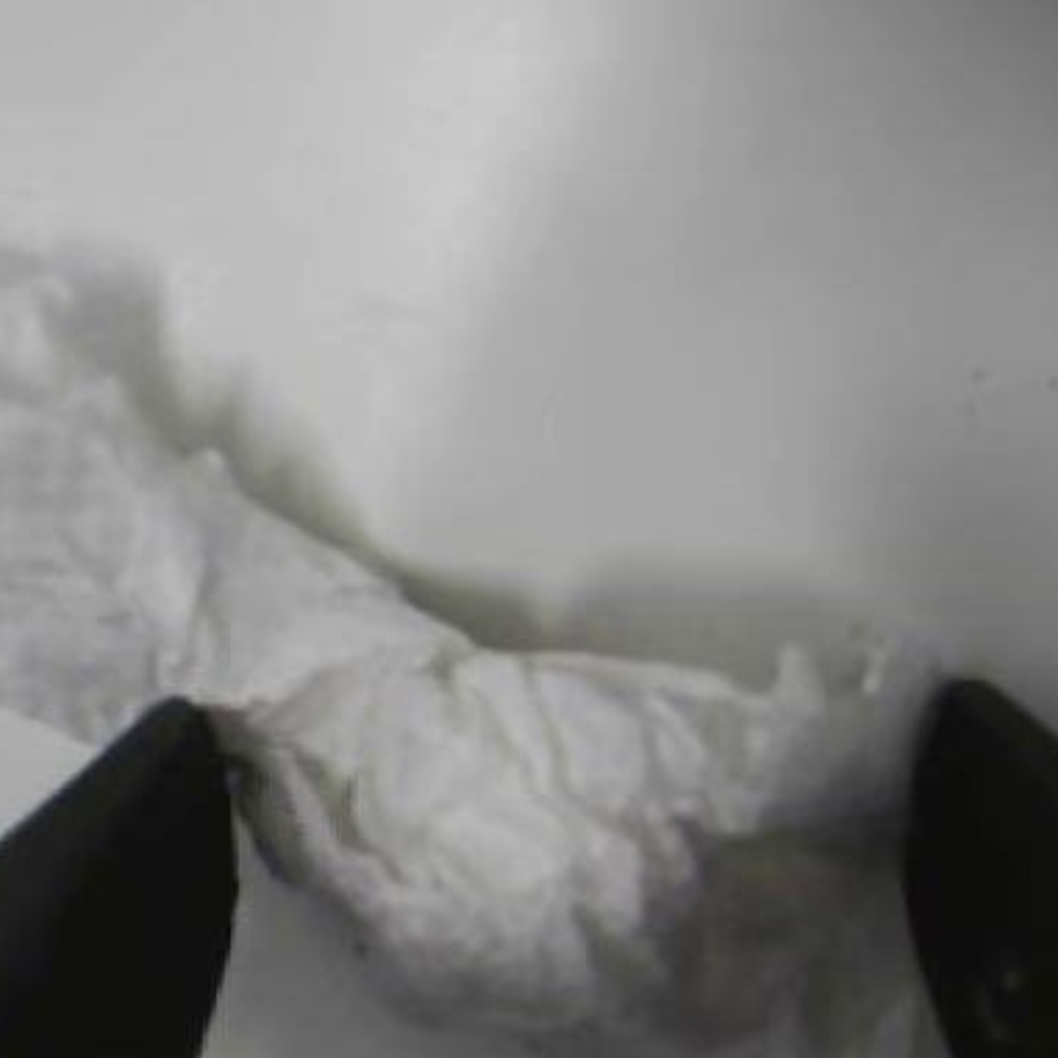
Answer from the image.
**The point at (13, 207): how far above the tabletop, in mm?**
0

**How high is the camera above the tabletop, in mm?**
110

